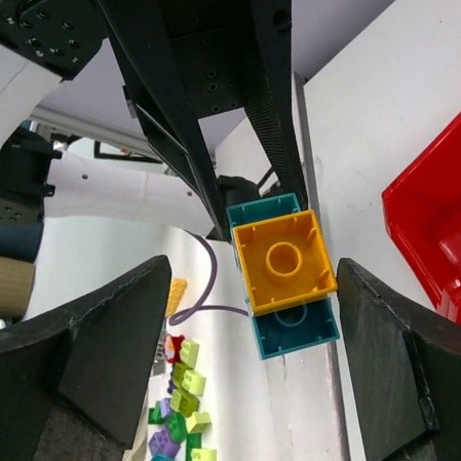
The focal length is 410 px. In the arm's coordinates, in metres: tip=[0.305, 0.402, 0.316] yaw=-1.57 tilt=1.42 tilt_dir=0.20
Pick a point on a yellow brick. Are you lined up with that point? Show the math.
Yellow brick: at (281, 259)
Where the gripper would land if it went straight down: (252, 262)
Gap right in the image ≈ 0.006 m
Gap up in the image ≈ 0.001 m
Image right, in the arm's axes = (cos(yaw), sin(yaw)) = (cos(-1.57), sin(-1.57)) = (0.001, -1.000)
Image up, in the arm's axes = (-sin(yaw), cos(yaw)) = (1.000, 0.001)
Move = gap right * image right + gap up * image up = 0.006 * (0.001, -1.000) + 0.001 * (1.000, 0.001) = (0.001, -0.006) m
Target = tip + move = (0.305, 0.402) + (0.001, -0.006) = (0.306, 0.396) m
Length of the move = sqrt(0.001^2 + (-0.006)^2) = 0.006 m
Lined up (within 0.02 m)? 0.006 < 0.02, so yes
